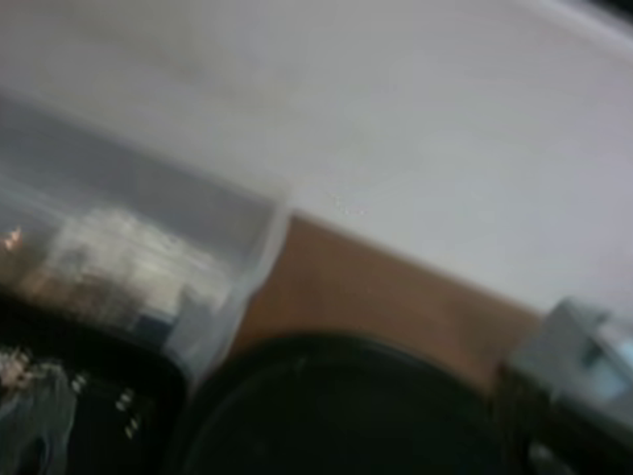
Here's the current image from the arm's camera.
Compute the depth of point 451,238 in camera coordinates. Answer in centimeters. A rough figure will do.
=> I'd say 66cm.
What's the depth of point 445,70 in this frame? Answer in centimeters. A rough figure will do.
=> Somewhere near 55cm.
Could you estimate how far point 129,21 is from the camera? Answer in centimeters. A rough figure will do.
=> About 51cm from the camera.
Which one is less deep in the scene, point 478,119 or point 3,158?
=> Point 3,158 is closer to the camera.
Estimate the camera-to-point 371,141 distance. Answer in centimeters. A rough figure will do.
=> About 59cm from the camera.
